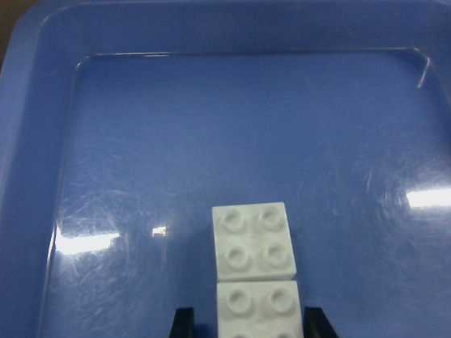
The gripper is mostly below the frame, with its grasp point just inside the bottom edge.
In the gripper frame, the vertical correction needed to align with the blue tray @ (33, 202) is 52 millimeters up.
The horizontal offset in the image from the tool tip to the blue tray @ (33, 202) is 96 millimeters to the left.
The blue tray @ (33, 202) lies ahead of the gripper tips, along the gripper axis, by 15 millimeters.
